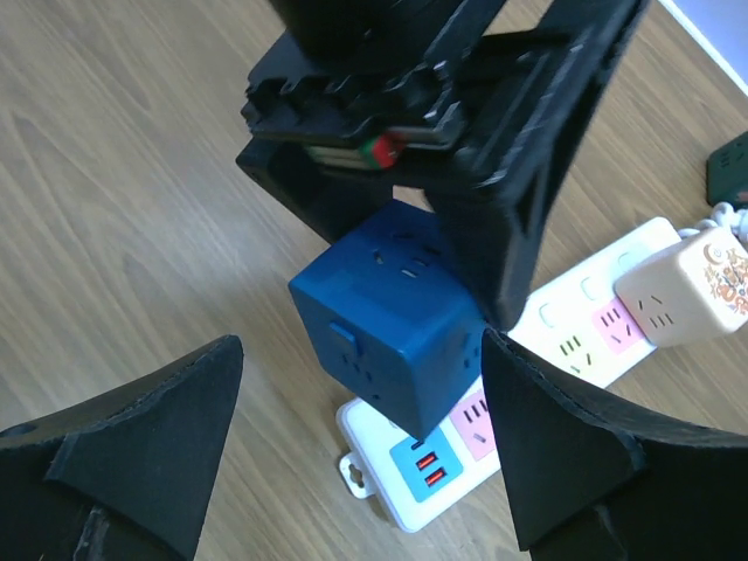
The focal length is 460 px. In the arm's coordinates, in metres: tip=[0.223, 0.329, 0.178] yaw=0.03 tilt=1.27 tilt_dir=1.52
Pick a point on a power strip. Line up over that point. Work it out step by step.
Power strip: at (575, 324)
Going straight down, the gripper lands at: (360, 343)
Gap right in the picture ≈ 0.173 m
Gap up in the picture ≈ 0.052 m
Picture right, in the arm's axes = (cos(yaw), sin(yaw)) = (cos(0.03), sin(0.03)) = (1.000, 0.030)
Picture up, in the arm's axes = (-sin(yaw), cos(yaw)) = (-0.030, 1.000)
Move = gap right · picture right + gap up · picture up = 0.173 · (1.000, 0.030) + 0.052 · (-0.030, 1.000) = (0.171, 0.057) m
New position = tip + move = (0.223, 0.329) + (0.171, 0.057) = (0.394, 0.386) m
Length of the move = √(0.171² + 0.057²) = 0.180 m
Lined up already (within 0.02 m)? 0.180 ≥ 0.02, so no
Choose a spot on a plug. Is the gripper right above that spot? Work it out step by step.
Plug: at (684, 295)
Going straight down, the gripper lands at: (360, 343)
Gap right in the picture ≈ 0.216 m
Gap up in the picture ≈ 0.059 m
Picture right, in the arm's axes = (cos(yaw), sin(yaw)) = (cos(0.03), sin(0.03)) = (1.000, 0.030)
Picture up, in the arm's axes = (-sin(yaw), cos(yaw)) = (-0.030, 1.000)
Move = gap right · picture right + gap up · picture up = 0.216 · (1.000, 0.030) + 0.059 · (-0.030, 1.000) = (0.214, 0.065) m
New position = tip + move = (0.223, 0.329) + (0.214, 0.065) = (0.437, 0.394) m
Length of the move = √(0.214² + 0.065²) = 0.224 m
Lined up (within 0.02 m)? 0.224 ≥ 0.02, so no
